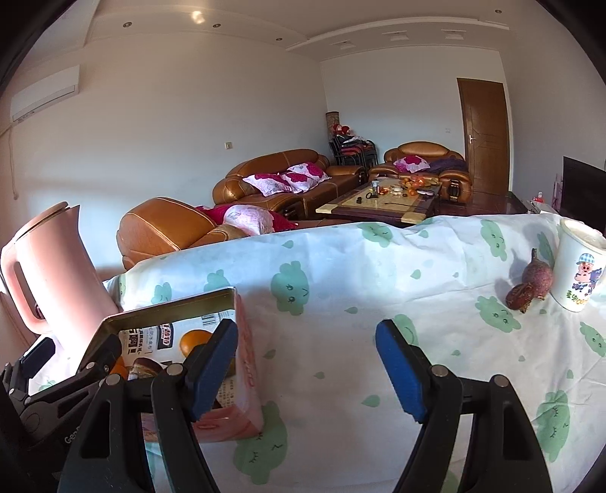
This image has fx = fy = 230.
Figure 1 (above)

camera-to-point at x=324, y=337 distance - 0.22m
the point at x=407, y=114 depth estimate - 3.19m
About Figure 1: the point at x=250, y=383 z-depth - 0.16m
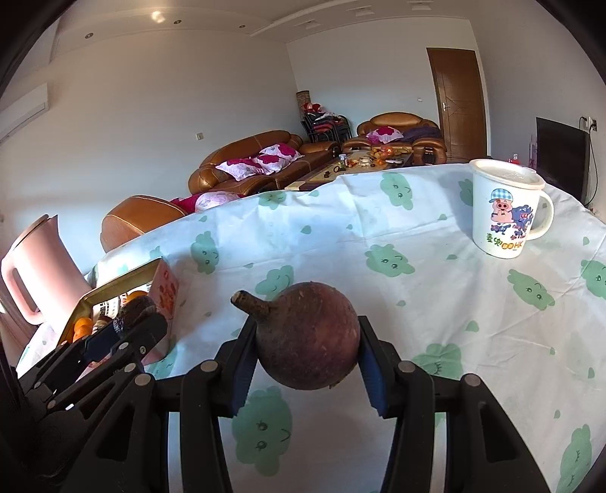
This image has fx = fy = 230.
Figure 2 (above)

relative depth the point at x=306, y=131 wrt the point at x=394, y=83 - 0.90m
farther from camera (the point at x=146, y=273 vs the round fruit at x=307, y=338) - the point at x=146, y=273
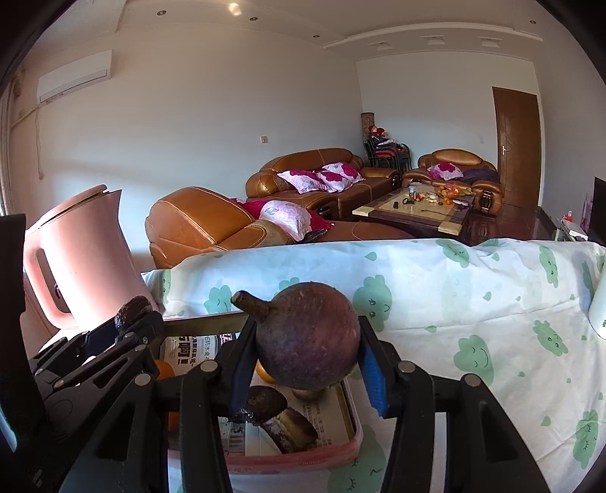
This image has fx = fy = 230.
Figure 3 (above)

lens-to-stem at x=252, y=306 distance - 0.09m
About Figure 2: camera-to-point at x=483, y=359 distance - 0.12m
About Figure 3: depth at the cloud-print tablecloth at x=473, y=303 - 0.22m
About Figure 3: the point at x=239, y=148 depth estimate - 2.31m
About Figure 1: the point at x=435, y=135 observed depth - 3.11m
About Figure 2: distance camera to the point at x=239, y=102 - 2.69m
